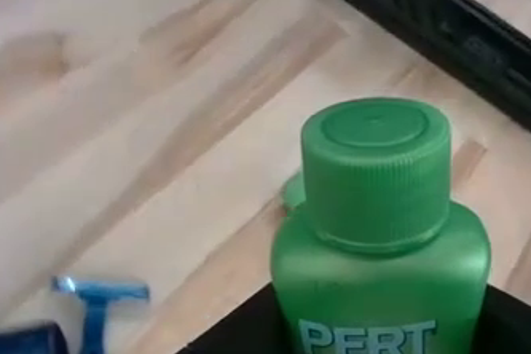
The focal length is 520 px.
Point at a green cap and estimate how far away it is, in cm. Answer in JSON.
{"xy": [378, 137], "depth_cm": 7.9}
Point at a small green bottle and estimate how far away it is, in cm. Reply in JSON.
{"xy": [381, 247], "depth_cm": 8.1}
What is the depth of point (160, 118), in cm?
29.7
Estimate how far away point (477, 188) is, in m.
0.34
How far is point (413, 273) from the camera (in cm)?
8.1
